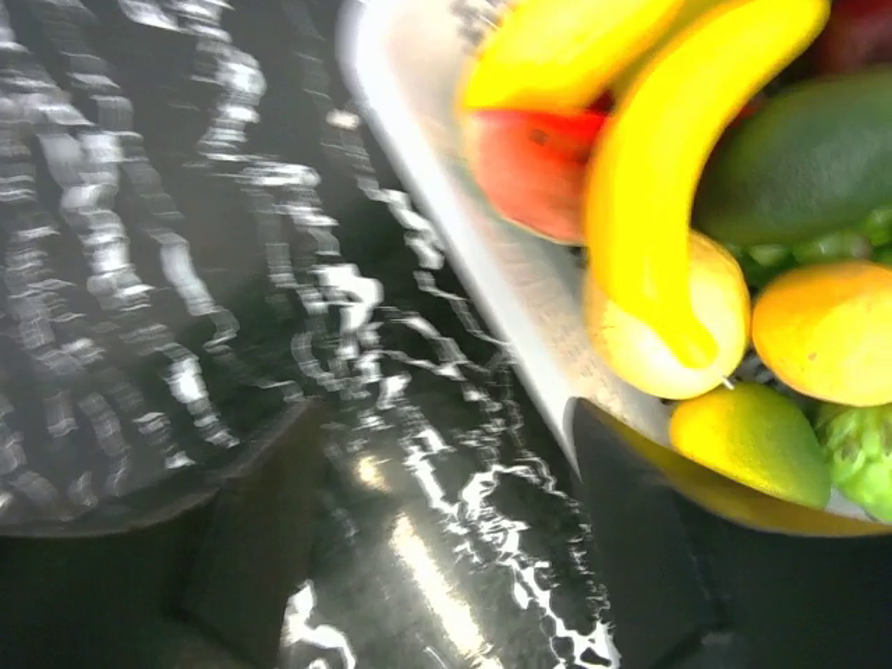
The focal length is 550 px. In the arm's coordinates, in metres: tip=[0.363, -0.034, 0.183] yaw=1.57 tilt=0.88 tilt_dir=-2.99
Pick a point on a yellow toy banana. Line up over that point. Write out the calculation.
Yellow toy banana: pixel (679, 103)
Going straight down, the gripper lands at: (503, 373)
Error right in the picture ~ 0.075 m
Error up in the picture ~ 0.104 m
Picture right, in the arm's axes = (cos(yaw), sin(yaw)) = (cos(1.57), sin(1.57)) = (0.001, 1.000)
Picture up, in the arm's axes = (-sin(yaw), cos(yaw)) = (-1.000, 0.001)
Move = error right * picture right + error up * picture up = 0.075 * (0.001, 1.000) + 0.104 * (-1.000, 0.001) = (-0.104, 0.075) m
New position = tip + move = (0.363, -0.034) + (-0.104, 0.075) = (0.259, 0.041) m
Length of the move = sqrt((-0.104)**2 + 0.075**2) = 0.128 m
Lined up to begin with (within 0.02 m)? 0.128 >= 0.02, so no
